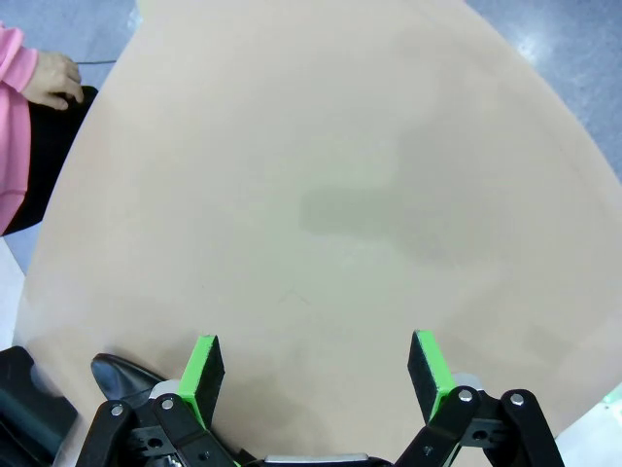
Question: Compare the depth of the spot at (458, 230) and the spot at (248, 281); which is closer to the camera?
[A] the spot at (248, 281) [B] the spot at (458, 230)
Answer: [B] the spot at (458, 230)

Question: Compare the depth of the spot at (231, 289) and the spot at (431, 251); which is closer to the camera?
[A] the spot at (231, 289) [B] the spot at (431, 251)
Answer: [B] the spot at (431, 251)

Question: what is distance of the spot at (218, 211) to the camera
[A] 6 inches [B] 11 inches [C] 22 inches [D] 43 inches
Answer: [B] 11 inches

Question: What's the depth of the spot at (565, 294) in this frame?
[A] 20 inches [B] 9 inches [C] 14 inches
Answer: [B] 9 inches

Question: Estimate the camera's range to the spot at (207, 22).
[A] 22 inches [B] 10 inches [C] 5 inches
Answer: [B] 10 inches

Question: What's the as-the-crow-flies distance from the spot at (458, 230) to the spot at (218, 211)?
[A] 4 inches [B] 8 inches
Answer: [B] 8 inches

